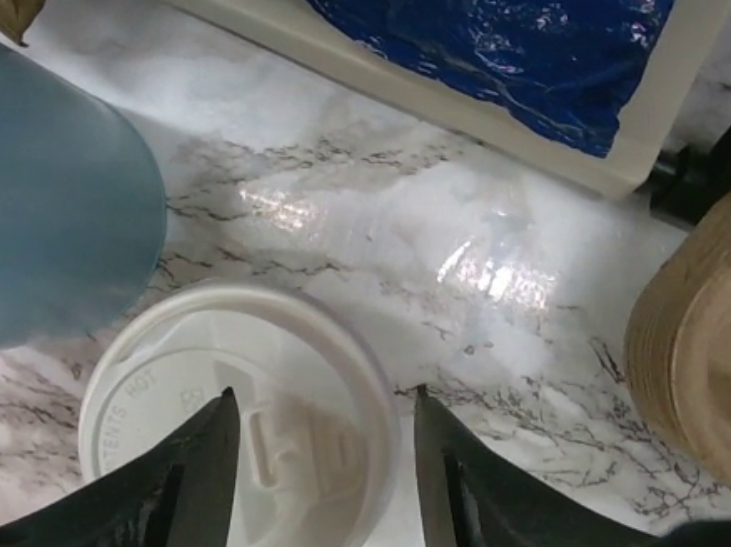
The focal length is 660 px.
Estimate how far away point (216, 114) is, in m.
0.264
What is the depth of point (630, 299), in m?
0.256
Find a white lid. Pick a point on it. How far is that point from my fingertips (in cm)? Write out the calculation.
Where the fingertips would meet: at (324, 412), depth ~ 14.9 cm
White lid: at (319, 426), depth ~ 16.5 cm
Ahead = object depth - fingertip depth = 16.5 - 14.9 = 1.6 cm
Right of the fingertips ~ -0.2 cm
Down from the fingertips ~ 0.6 cm
Distance = sqrt(ahead**2 + right**2 + down**2) = sqrt(1.6**2 + (-0.2)**2 + 0.6**2) = 1.7 cm
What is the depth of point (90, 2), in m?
0.265
